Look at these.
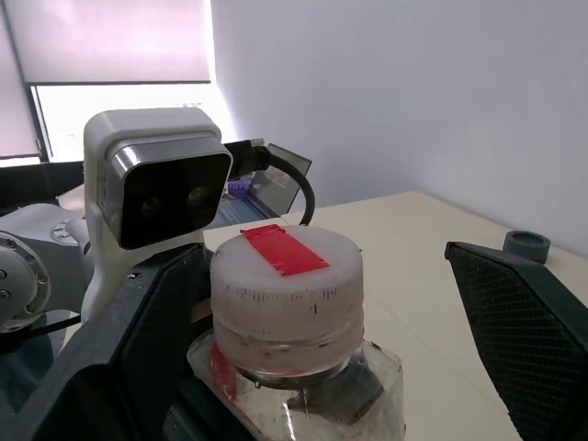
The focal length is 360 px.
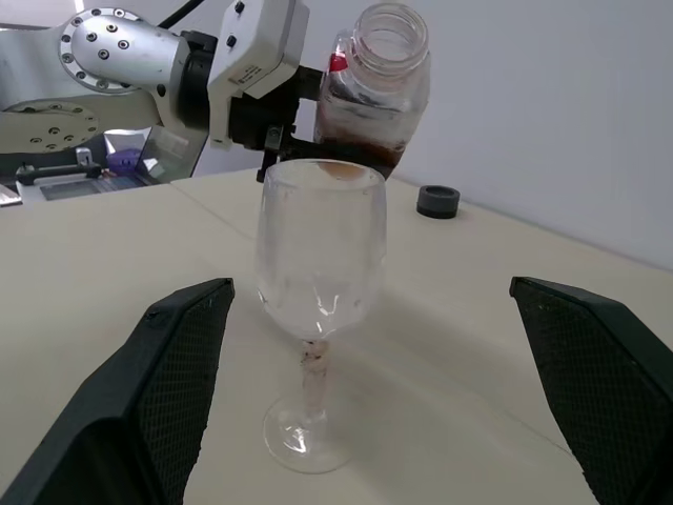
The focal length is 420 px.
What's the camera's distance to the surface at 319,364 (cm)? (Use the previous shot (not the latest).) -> ~8.6 centimetres.
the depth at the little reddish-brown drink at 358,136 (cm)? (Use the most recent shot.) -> ~22.2 centimetres.
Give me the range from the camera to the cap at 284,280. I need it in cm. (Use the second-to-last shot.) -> ~8.2 centimetres.
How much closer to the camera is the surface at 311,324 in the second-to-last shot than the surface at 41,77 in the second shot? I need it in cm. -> 14.7 centimetres.
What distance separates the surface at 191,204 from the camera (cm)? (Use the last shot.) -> ~61.7 centimetres.
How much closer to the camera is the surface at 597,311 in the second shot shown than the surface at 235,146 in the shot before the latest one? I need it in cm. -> 7.6 centimetres.
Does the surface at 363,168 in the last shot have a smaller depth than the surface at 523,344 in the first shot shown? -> No.
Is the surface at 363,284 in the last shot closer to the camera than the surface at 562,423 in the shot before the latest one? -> No.
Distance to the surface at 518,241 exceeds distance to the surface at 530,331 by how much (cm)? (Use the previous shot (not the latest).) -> ~52.1 centimetres.
